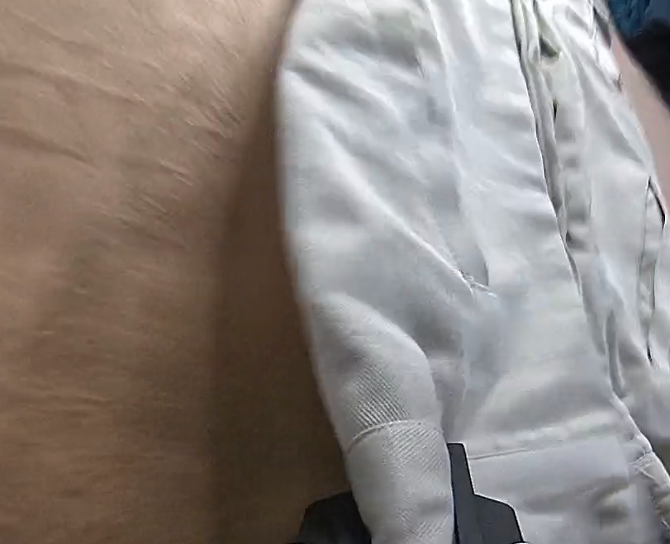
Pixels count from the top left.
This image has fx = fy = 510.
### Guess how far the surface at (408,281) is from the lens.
I'd say 13.4 cm.

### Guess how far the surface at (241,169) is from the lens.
I'd say 18.6 cm.

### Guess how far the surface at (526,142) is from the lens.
I'd say 24.8 cm.

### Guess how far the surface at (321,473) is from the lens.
I'd say 15.9 cm.

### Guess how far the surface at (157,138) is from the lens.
I'd say 17.4 cm.

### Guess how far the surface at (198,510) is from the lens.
I'd say 13.7 cm.

